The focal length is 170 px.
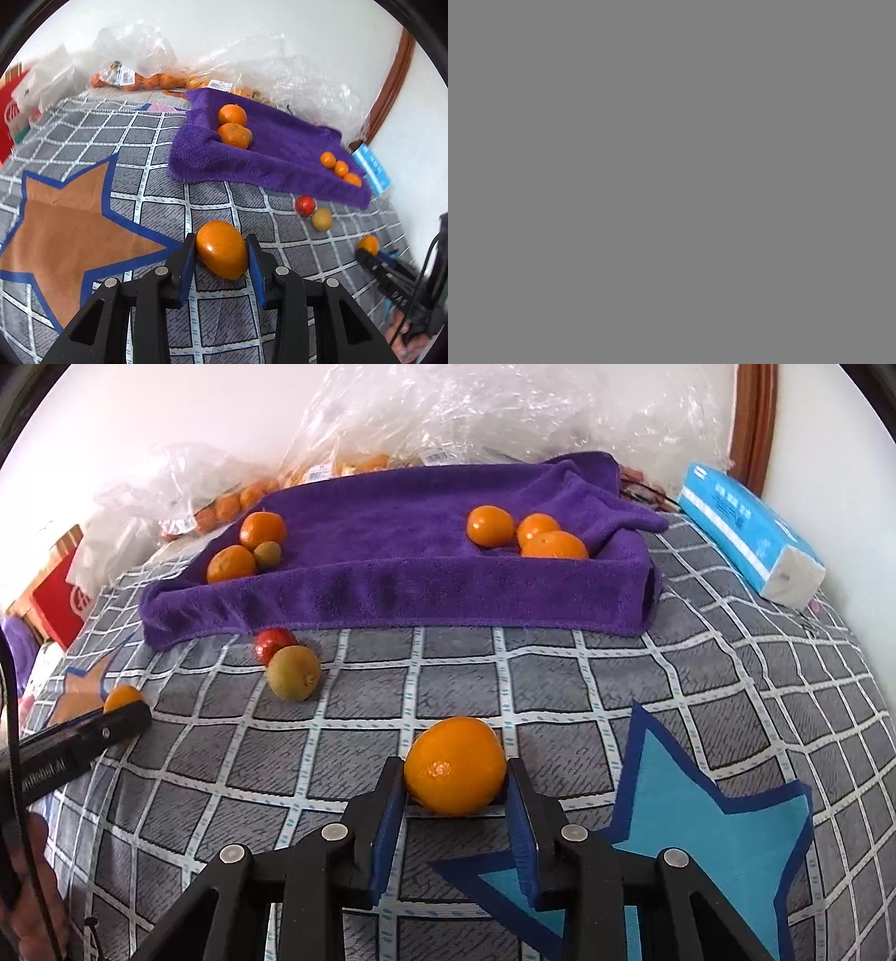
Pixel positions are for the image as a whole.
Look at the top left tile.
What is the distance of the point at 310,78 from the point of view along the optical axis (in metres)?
0.305

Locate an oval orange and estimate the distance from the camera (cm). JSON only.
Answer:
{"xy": [223, 249], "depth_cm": 9.8}

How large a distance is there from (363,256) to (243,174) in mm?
186

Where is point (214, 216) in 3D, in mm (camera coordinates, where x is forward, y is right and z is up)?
(146, -6, -19)

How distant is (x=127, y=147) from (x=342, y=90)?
414mm

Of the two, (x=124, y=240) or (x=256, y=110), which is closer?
(x=124, y=240)

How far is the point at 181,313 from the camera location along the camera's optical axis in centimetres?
8.5

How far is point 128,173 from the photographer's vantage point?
0.145m

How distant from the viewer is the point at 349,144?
59.0cm

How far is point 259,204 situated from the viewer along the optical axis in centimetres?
17.1

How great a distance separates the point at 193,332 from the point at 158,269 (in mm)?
49

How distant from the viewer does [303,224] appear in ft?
0.571

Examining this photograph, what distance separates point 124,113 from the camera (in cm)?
21.2

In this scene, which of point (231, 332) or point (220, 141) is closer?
point (231, 332)

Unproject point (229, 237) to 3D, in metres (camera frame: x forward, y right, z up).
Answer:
(0.104, 0.005, -0.026)

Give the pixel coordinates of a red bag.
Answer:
(9, 118)

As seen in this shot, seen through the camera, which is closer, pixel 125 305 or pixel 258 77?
pixel 125 305

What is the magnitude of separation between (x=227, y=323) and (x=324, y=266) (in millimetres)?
116

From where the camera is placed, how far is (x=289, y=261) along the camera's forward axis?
13.6cm
